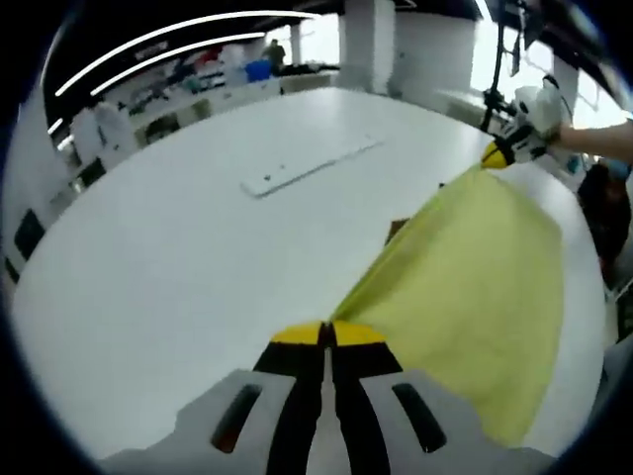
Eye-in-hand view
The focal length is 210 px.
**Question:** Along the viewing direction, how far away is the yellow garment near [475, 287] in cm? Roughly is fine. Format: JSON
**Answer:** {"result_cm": 14}

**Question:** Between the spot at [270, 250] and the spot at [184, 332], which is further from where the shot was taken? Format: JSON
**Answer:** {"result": "spot at [270, 250]"}

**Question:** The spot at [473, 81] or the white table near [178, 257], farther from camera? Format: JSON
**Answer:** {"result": "spot at [473, 81]"}

